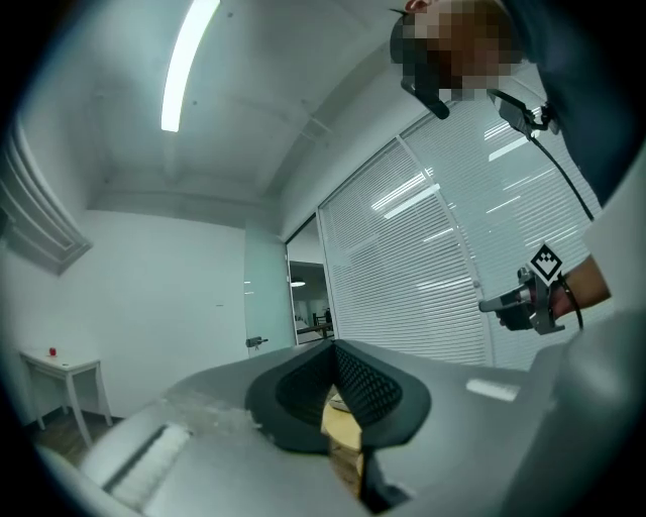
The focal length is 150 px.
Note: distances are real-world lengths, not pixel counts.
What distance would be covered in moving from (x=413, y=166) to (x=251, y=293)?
5.631ft

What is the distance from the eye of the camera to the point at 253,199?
2444 millimetres

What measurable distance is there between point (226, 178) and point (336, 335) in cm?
288.8

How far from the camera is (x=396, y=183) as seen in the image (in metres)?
1.01

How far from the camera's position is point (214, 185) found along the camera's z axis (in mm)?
2056

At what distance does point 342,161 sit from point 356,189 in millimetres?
406

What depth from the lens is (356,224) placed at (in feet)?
4.22

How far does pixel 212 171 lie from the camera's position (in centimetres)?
193.2

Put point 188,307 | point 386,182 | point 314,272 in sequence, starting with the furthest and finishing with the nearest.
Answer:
point 314,272 → point 188,307 → point 386,182

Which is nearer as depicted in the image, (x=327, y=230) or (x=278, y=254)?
(x=327, y=230)

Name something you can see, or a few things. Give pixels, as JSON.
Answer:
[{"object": "long white ceiling light strip", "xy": [187, 66]}]

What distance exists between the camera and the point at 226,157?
5.924ft

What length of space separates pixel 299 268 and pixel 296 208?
48.03 inches

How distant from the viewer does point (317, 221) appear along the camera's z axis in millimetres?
1689

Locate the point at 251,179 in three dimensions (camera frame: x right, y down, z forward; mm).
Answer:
(-1305, -1423, 2350)

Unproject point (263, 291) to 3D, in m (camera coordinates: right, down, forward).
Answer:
(-0.666, 0.339, 1.552)

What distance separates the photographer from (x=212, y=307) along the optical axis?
1497 mm

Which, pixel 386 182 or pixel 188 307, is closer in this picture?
pixel 386 182
